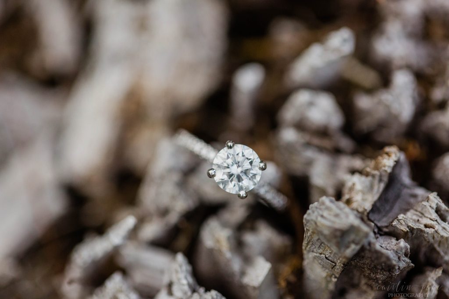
> Quick one: depth of the engagement ring in inches?
2.5 inches.
> Estimate how far the engagement ring at (234,168) lies from the white gold band at (209,156) in the physical scene. Use inches.
0.3 inches.
> Checking: how far is the white gold band at (209,156) from my camera right now in inches?
2.7 inches.
